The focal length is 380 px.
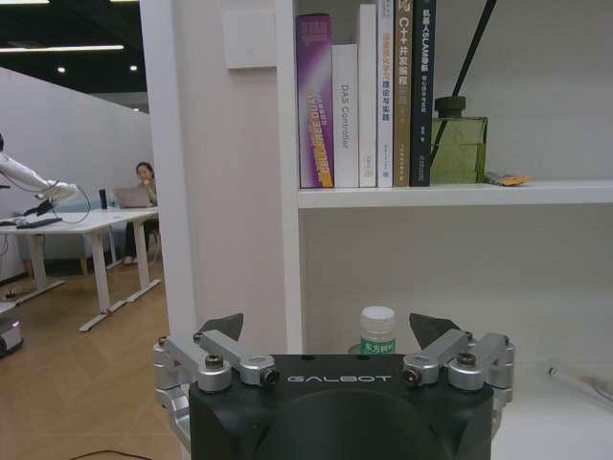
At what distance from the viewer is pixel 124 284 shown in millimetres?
3580

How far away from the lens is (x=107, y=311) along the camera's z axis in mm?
2865

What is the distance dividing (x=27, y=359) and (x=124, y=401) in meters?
0.880

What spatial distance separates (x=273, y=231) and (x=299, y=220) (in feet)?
0.798

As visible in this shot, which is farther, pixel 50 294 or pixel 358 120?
pixel 50 294

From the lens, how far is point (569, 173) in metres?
0.643

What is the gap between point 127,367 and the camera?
215.1 centimetres

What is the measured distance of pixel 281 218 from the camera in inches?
26.49

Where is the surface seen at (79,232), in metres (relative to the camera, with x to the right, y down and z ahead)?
(-1.609, -0.028, 2.633)

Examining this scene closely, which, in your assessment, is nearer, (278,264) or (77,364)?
(278,264)

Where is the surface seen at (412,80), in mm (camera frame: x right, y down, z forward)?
(125, -186, 447)

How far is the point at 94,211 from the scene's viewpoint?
370.4 cm

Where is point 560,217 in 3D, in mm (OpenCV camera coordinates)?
(444, -34, 657)

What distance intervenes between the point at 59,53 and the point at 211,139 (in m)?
5.941

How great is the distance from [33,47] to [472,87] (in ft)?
21.006

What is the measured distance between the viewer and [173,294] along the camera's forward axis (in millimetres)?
698

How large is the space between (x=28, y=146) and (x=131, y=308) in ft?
7.022

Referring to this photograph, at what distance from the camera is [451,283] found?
68.5 cm

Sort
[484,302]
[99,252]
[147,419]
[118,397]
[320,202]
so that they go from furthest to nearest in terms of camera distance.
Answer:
[99,252] → [118,397] → [147,419] → [484,302] → [320,202]

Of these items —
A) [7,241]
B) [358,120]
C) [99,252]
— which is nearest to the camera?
[358,120]

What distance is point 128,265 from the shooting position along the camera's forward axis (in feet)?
13.788

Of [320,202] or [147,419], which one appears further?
[147,419]

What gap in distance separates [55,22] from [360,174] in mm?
6255
